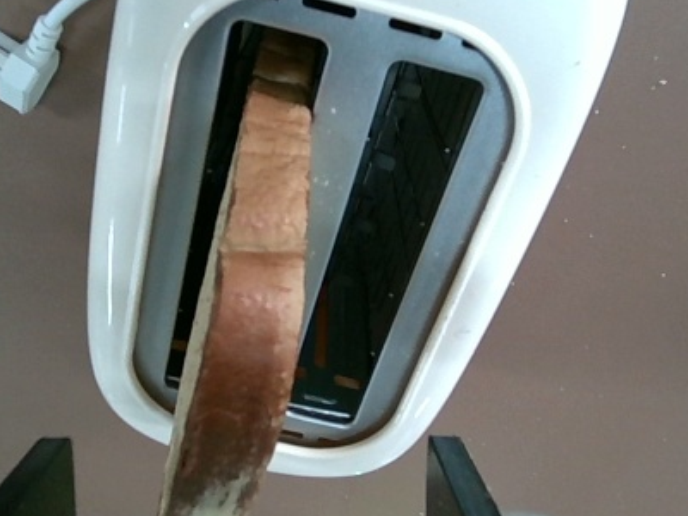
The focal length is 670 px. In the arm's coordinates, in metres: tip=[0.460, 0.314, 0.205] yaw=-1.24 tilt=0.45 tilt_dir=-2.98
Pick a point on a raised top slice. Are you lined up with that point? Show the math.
Raised top slice: pixel (243, 337)
Where the gripper would land: (251, 457)
Error right in the picture ~ 0.003 m
Error up in the picture ~ 0.049 m
Picture right, in the arm's axes = (cos(yaw), sin(yaw)) = (cos(-1.24), sin(-1.24)) = (0.325, -0.946)
Picture up, in the arm's axes = (-sin(yaw), cos(yaw)) = (0.946, 0.325)
Move = error right * picture right + error up * picture up = 0.003 * (0.325, -0.946) + 0.049 * (0.946, 0.325) = (0.047, 0.013) m
Target = tip + move = (0.460, 0.314) + (0.047, 0.013) = (0.507, 0.327) m
Distance to move = sqrt(0.047**2 + 0.013**2) = 0.049 m
Lined up (within 0.02 m)? 0.049 >= 0.02, so no
